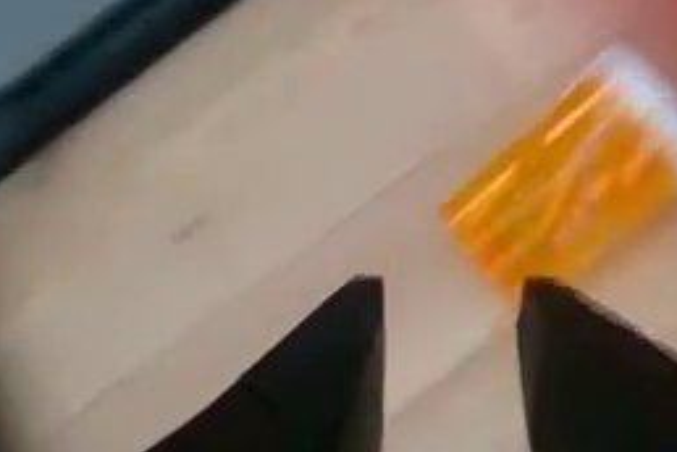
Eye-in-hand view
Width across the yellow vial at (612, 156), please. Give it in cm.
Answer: 3.8
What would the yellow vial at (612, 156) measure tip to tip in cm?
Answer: 7.4
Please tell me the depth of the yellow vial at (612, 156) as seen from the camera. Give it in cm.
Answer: 23.1
